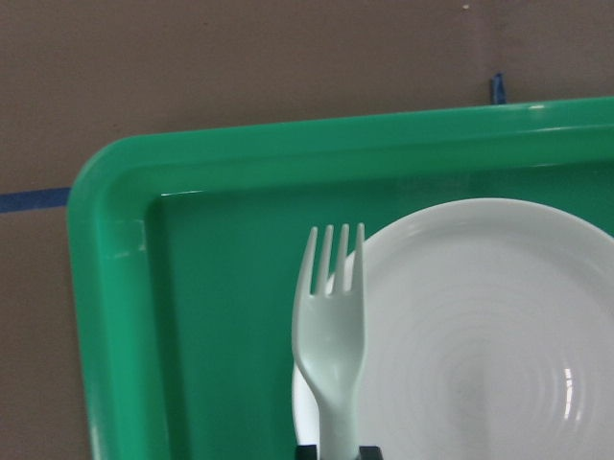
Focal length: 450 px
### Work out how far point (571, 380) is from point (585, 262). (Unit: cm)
5.8

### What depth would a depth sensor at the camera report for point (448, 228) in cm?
21.2

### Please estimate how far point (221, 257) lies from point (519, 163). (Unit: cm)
15.6

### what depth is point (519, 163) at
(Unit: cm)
22.0

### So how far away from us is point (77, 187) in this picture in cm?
19.7

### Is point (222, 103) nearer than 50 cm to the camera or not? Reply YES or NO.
YES

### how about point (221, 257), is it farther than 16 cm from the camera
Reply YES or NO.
YES

